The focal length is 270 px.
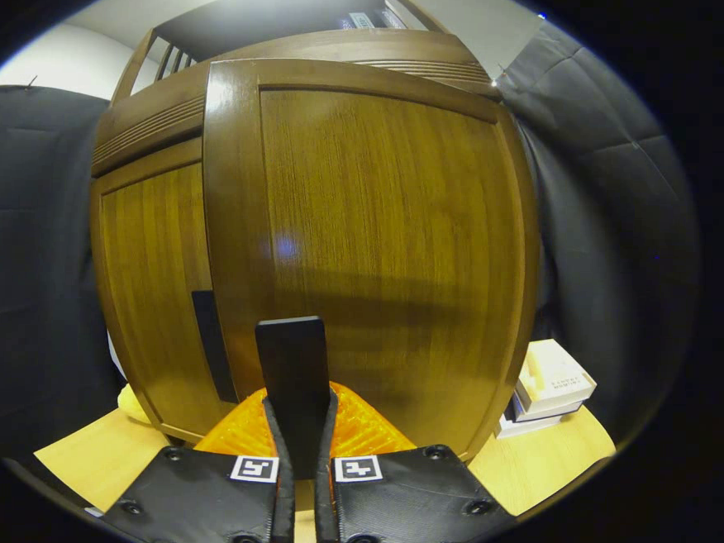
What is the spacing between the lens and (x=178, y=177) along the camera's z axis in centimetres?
22.3

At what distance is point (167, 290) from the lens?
9.64 inches

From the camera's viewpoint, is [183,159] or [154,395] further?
[154,395]

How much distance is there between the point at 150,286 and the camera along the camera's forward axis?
0.801ft

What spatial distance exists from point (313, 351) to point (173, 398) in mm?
334

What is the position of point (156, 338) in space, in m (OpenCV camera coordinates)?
(-0.259, 0.102, 0.256)

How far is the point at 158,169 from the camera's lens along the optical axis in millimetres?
220

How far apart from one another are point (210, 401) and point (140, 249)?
246 millimetres

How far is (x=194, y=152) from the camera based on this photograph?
0.718 feet

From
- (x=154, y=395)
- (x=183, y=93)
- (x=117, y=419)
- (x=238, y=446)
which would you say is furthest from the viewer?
(x=117, y=419)

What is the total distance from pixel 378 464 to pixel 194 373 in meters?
0.304

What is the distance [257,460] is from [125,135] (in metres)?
0.427

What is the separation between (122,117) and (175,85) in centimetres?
10.5

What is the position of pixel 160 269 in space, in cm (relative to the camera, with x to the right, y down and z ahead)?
(-22.9, -0.3, 24.1)

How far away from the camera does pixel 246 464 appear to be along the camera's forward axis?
2.25 inches

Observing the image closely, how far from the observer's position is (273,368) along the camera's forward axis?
0.119 metres

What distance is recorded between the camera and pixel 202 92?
205 mm

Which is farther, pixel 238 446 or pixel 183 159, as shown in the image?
pixel 183 159

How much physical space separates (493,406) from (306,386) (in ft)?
0.876

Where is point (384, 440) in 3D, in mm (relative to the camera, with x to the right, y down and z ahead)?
(13, 74, 84)

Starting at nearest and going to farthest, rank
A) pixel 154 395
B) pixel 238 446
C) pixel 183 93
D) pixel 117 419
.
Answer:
pixel 238 446
pixel 183 93
pixel 154 395
pixel 117 419

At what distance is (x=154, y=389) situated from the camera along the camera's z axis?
275 mm

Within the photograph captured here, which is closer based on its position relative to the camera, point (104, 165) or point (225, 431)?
point (225, 431)
